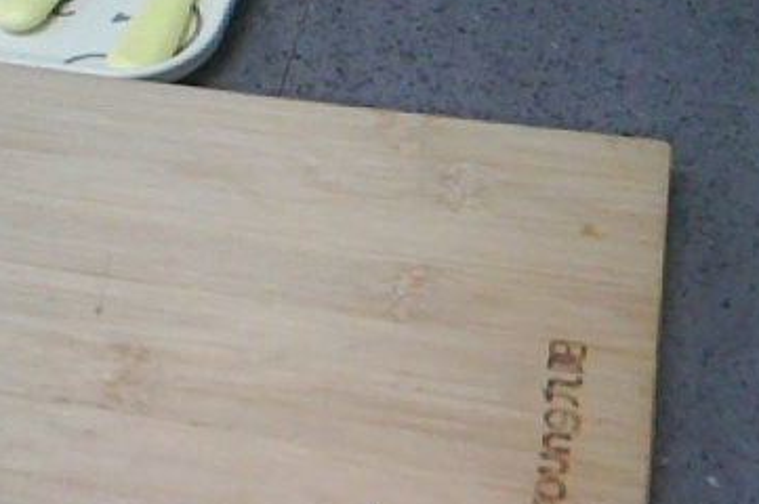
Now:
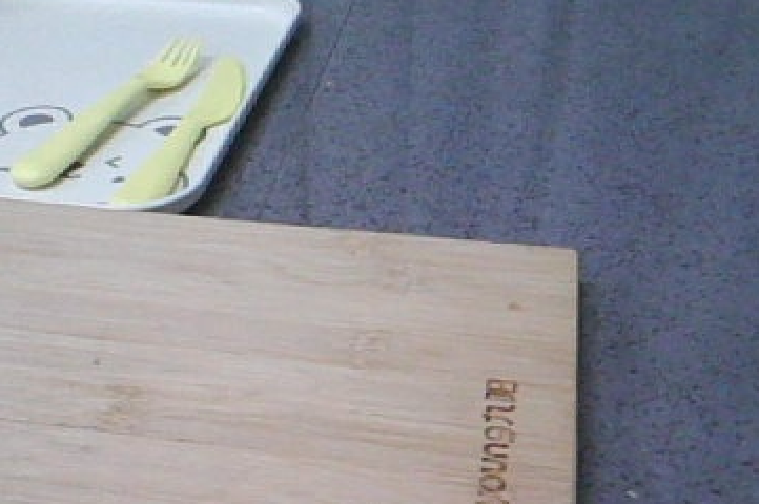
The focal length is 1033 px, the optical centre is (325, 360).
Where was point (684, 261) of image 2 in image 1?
out of view
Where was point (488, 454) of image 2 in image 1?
[548, 448]
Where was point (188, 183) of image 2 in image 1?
[201, 27]
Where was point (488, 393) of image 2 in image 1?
[552, 360]
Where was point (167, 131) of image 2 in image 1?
out of view
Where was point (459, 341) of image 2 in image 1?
[520, 281]
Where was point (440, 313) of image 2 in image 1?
[499, 239]
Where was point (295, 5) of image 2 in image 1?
out of view
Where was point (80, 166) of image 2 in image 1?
out of view
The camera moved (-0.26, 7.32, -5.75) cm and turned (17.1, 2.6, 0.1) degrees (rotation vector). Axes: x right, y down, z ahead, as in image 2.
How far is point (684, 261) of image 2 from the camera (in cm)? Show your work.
In image 1: out of view, so can't triangulate
Estimated depth ≈ 42.1 cm
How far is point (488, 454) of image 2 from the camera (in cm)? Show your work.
In image 1: (548, 448)
Lens distortion: small
Corrected for the turn = (548, 448) rotated by (-17.1, -2.6, -0.1) degrees = (514, 774)
Shift in y = 774 − 454 = 320 px
Pixels from centre = 774 − 360 = 414 px
Depth = (focal length × move down − pixels from centre × move ahead) / shift = (1033 × 7.32 − 414 × (-5.75)) / 320 = (7561.56 − (-2380.5)) / 320 = 9942.06 / 320 = 31.1 cm
